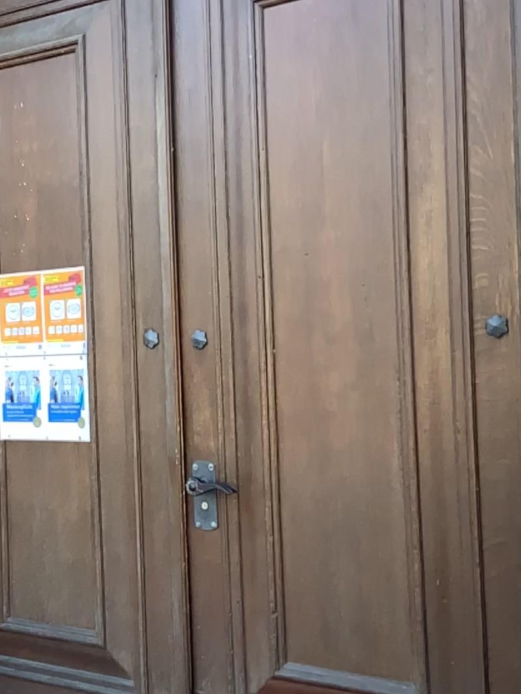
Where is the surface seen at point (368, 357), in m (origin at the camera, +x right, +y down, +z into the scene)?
(0.31, 0.03, 3.03)

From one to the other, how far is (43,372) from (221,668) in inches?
46.0

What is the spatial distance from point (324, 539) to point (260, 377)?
1.70 ft

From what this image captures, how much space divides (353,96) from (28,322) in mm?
1405

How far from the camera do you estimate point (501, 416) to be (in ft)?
9.36

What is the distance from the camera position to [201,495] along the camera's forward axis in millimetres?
3301

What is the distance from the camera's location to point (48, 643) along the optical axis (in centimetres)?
363

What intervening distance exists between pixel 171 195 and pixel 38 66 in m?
0.75

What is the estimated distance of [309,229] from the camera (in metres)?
3.11

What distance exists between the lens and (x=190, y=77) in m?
3.30

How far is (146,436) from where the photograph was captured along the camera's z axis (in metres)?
3.43

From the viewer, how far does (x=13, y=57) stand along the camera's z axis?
368 cm

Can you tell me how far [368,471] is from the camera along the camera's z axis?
3.04 meters

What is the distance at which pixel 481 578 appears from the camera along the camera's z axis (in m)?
2.88

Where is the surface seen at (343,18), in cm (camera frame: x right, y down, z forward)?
(24, -95, 304)

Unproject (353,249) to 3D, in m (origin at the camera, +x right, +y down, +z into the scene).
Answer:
(0.27, -0.28, 3.05)
